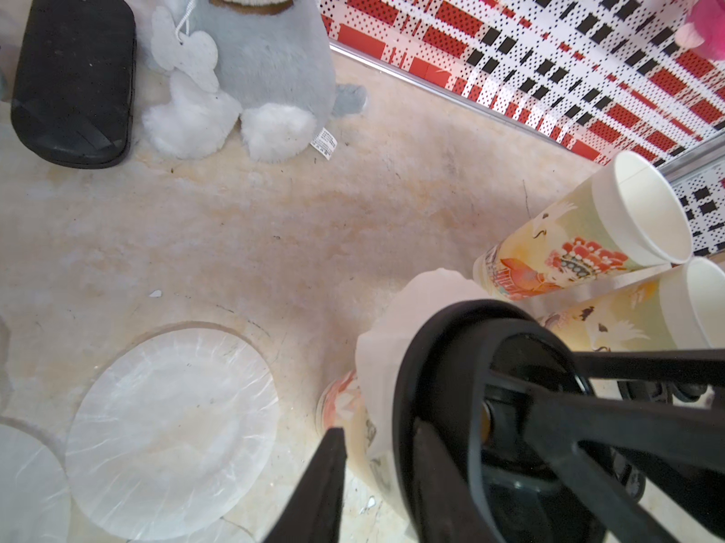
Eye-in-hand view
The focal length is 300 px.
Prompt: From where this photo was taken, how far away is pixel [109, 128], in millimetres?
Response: 234 mm

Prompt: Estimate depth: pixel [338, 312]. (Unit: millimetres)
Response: 283 mm

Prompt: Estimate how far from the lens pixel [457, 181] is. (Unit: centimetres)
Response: 40.1 cm

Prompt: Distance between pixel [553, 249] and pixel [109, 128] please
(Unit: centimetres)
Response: 36.2 cm

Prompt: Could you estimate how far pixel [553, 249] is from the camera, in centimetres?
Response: 25.7 cm

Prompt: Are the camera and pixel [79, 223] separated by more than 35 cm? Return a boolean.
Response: false

